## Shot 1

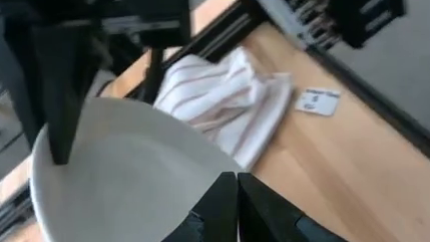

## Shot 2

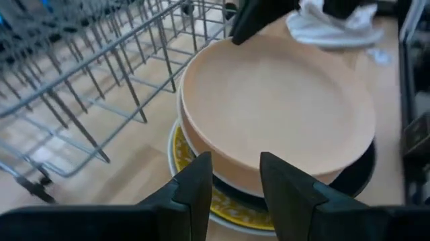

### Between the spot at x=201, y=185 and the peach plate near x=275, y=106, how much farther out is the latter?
0.162 meters

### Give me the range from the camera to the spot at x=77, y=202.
0.254 meters

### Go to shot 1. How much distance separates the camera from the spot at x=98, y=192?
0.203 meters

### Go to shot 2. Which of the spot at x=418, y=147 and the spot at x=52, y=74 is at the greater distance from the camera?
The spot at x=52, y=74

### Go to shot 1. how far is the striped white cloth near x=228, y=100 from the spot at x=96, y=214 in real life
0.258 meters

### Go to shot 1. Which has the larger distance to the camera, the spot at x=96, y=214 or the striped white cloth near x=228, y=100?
The striped white cloth near x=228, y=100

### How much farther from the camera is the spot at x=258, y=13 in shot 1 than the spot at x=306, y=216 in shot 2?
0.450 meters

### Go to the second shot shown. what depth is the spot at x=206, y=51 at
0.241 meters

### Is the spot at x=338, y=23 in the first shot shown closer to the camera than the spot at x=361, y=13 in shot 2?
No

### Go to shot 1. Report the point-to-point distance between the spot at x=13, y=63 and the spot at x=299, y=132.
0.303 meters

